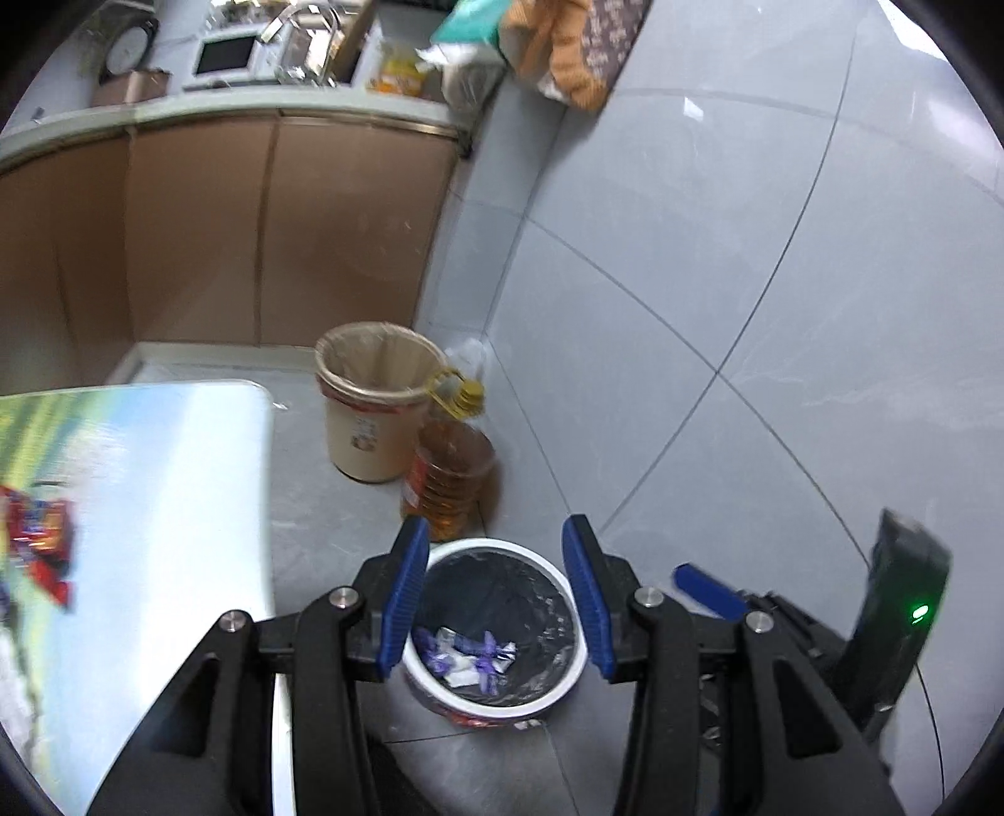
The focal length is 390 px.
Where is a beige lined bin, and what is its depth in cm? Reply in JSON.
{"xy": [376, 402], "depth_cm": 66.8}
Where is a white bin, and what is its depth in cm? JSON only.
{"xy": [433, 685], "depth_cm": 34.0}
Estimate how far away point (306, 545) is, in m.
0.676
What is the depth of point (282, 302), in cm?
89.1
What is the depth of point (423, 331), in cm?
93.6
